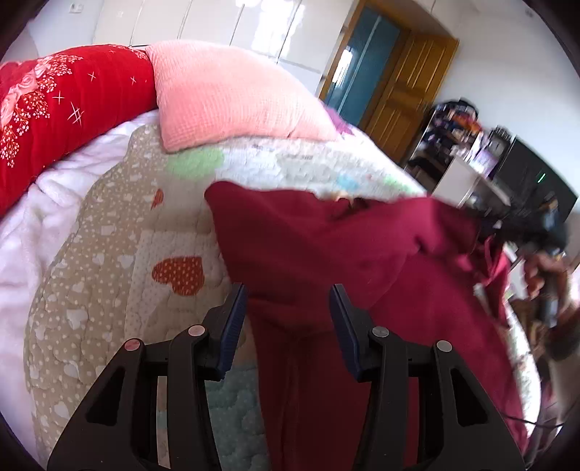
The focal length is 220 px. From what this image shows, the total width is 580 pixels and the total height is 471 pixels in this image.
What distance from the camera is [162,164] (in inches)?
10.28

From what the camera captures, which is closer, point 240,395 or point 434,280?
point 240,395

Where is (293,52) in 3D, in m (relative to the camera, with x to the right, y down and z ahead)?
(0.056, -1.605, 1.450)

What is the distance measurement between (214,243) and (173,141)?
184mm

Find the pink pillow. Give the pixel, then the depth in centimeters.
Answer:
[232, 94], 30.1 centimeters

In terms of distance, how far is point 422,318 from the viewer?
194 millimetres

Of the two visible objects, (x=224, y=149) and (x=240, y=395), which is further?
(x=224, y=149)

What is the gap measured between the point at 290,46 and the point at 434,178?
180.2 cm

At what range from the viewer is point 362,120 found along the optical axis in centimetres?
294.1

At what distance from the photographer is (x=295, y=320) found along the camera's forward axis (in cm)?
15.5

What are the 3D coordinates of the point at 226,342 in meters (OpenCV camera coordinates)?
(-0.022, 0.039, 0.074)

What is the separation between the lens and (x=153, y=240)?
0.178m

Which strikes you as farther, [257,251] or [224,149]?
[224,149]

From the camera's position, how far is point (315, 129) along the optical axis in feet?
1.525

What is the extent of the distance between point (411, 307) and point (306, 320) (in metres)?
0.127

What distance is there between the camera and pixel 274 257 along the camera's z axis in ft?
0.620

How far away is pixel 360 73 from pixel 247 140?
10.673 feet

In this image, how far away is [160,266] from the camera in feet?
0.535
